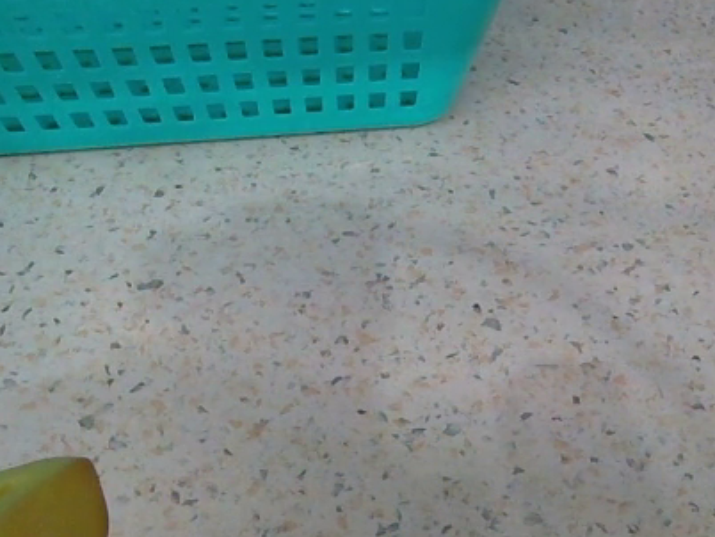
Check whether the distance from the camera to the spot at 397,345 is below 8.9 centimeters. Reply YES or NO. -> NO
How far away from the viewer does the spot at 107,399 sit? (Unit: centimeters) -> about 19.1 centimeters
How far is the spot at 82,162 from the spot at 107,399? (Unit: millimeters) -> about 96 millimeters
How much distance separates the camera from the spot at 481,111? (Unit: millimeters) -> about 261 millimeters
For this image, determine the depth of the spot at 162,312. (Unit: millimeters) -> about 208 millimeters
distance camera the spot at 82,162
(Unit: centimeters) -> about 24.9 centimeters
